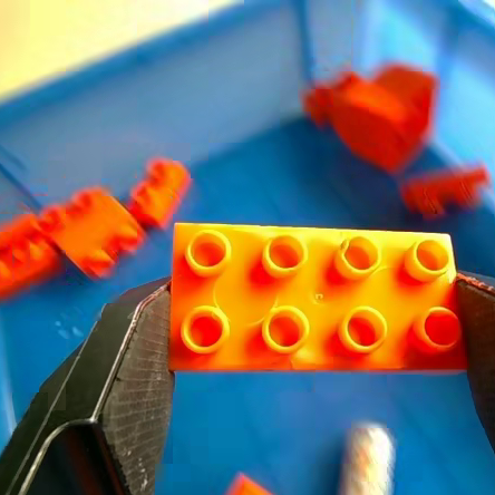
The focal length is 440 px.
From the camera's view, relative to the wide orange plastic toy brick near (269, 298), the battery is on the right.
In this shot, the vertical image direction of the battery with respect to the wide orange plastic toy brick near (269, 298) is down.
